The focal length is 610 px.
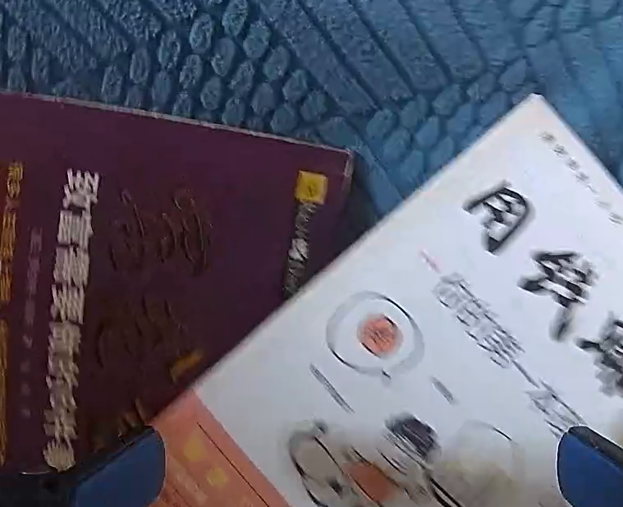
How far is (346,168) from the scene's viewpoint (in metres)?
0.21

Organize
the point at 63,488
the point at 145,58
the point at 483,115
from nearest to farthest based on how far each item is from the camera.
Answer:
the point at 63,488, the point at 145,58, the point at 483,115

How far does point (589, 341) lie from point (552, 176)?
0.188 ft

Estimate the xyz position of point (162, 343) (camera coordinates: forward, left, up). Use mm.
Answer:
(208, 52, -31)

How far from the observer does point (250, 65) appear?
6.97 inches

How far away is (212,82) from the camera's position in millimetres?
179

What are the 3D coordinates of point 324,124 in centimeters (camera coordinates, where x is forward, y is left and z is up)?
(19.5, -0.4, 4.1)

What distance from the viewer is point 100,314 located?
19.9 cm

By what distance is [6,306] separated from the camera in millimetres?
186

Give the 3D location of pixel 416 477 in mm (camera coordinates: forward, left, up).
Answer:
(189, -34, -73)

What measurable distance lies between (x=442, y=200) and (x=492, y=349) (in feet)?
0.17

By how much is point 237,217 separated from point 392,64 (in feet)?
0.23

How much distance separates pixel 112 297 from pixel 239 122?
72mm

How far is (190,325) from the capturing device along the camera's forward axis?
0.21 metres

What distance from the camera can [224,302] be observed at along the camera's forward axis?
0.700ft

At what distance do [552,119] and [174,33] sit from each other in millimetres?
127

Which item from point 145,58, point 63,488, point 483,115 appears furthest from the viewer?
point 483,115

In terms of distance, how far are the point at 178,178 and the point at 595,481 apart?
0.15 meters

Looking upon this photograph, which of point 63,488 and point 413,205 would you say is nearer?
point 63,488

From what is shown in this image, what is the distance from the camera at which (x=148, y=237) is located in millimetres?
199

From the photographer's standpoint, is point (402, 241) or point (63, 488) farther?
point (402, 241)

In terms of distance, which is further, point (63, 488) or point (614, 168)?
point (614, 168)

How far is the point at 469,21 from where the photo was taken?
0.569ft
